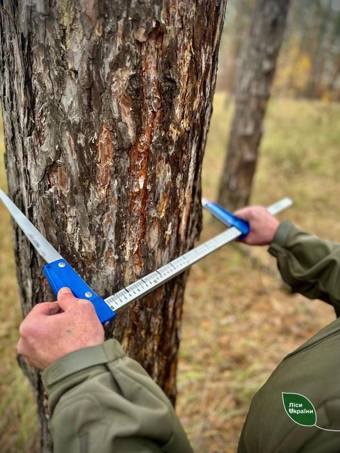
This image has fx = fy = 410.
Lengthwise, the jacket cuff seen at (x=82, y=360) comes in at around 11.5 cm.
